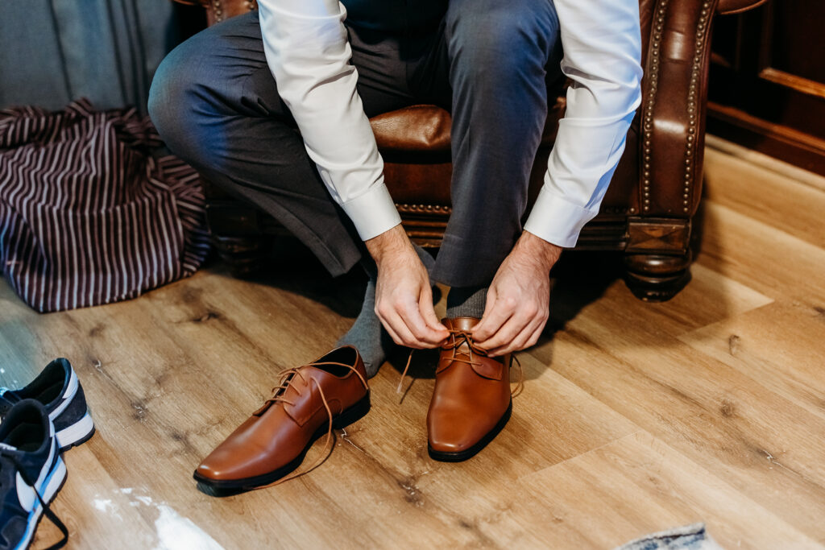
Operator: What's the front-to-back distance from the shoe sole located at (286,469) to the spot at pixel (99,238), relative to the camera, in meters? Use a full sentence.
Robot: The additional distance from the camera to the spot at pixel (99,238), beyond the shoe sole located at (286,469), is 0.59 m.
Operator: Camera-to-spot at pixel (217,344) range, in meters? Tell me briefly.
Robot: The spot at pixel (217,344) sits 1.94 m from the camera.
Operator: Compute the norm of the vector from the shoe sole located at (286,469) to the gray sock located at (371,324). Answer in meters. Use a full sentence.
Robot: As the crow flies, the shoe sole located at (286,469) to the gray sock located at (371,324) is 0.31 m.
